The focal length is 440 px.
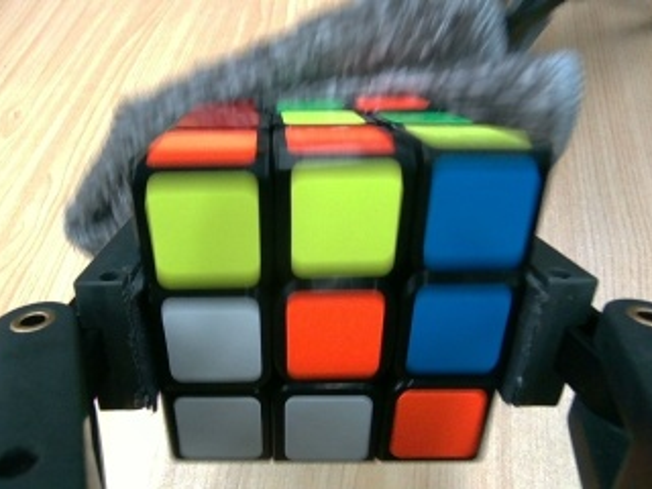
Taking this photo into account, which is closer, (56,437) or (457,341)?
(56,437)

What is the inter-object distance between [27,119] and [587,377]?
37.2cm

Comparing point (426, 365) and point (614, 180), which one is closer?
point (426, 365)

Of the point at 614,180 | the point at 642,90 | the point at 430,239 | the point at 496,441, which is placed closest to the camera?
the point at 430,239

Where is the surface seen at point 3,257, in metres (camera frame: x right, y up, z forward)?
(-0.192, -0.008, 0.244)

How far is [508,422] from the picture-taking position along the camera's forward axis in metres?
0.17

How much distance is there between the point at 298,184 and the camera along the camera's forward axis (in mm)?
64

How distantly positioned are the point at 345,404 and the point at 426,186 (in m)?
0.04

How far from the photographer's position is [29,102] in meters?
0.32

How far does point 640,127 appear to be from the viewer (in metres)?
0.23

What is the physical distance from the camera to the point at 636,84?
24.2cm

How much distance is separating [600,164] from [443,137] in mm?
188

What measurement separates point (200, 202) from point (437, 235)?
3.6 centimetres

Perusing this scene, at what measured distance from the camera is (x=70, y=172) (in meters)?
0.27

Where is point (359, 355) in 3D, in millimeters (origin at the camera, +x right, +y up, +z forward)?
(5, -19, 76)

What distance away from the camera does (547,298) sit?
0.243ft

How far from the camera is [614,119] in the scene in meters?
0.23

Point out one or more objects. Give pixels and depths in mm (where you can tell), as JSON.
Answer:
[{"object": "cube", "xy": [339, 286], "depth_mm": 71}, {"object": "cloth", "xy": [424, 70]}]
